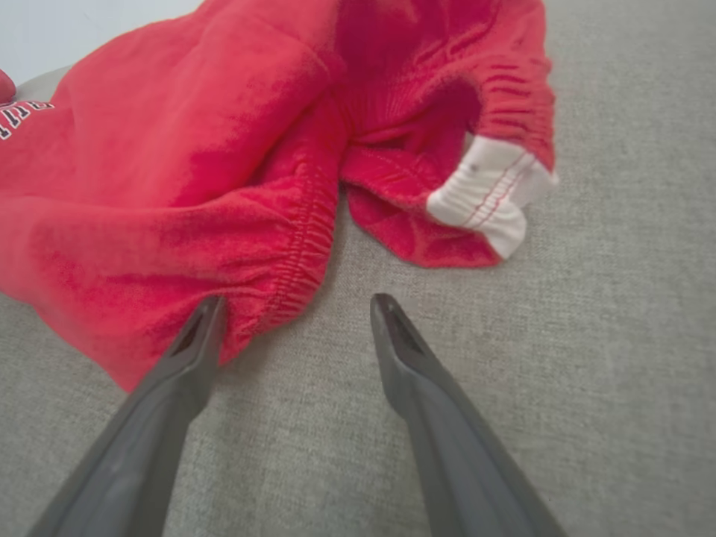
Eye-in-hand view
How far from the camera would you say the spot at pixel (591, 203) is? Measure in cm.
13.4 cm
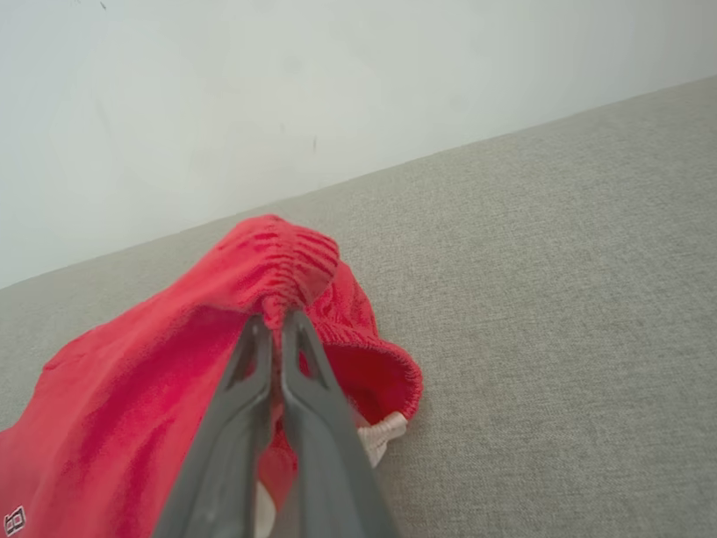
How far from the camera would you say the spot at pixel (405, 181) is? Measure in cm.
40.8 cm
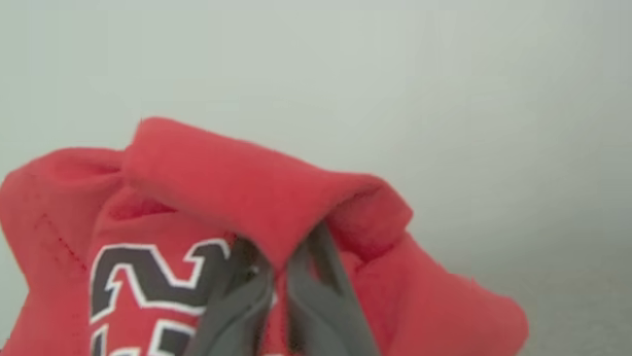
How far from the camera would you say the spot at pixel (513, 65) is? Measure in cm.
47.6 cm
